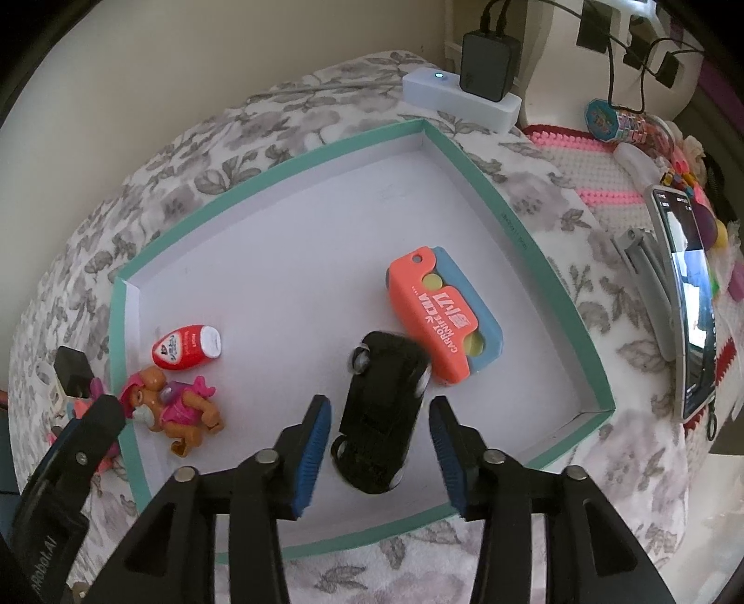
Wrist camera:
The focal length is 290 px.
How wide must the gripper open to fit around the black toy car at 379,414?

3.1 cm.

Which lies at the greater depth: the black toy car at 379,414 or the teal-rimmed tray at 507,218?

The teal-rimmed tray.

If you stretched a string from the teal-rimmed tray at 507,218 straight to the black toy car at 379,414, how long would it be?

12.9 cm.

